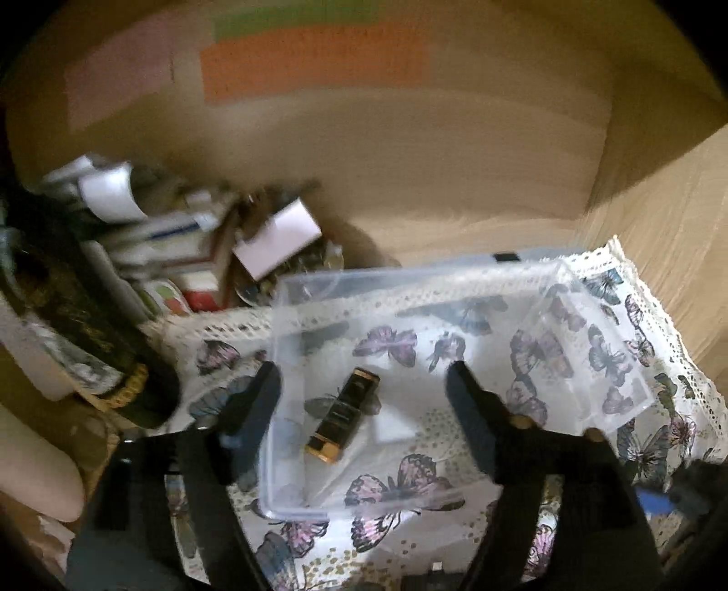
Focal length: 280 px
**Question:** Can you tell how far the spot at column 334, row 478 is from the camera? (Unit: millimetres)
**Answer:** 160

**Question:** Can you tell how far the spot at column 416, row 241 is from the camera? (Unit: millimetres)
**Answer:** 339

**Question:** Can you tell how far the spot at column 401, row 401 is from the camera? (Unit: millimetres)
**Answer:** 205

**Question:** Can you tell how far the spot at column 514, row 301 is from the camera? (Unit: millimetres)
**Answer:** 282

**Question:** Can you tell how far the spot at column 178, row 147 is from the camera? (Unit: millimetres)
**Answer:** 199

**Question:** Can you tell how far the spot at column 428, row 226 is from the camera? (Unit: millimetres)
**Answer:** 328

